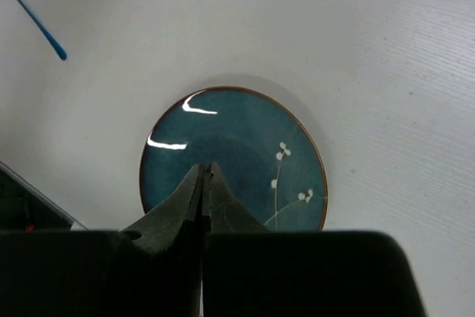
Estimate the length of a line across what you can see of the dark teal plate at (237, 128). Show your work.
Real span ≈ 20.0 cm
Edges: (146, 142), (323, 168)
Span in pixels = √((323 − 146)² + (168 − 142)²) = 179 px
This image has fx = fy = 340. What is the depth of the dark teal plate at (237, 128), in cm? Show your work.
Depth = focal length × real span ÷ span in pixels = 340 × 20.0 ÷ 179 = 38.0 cm
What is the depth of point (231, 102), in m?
0.36
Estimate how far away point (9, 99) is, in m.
0.54
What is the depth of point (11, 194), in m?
0.53
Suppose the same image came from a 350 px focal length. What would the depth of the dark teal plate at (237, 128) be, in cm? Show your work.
Depth = focal length × real span ÷ span in pixels = 350 × 20.0 ÷ 179 = 39.1 cm
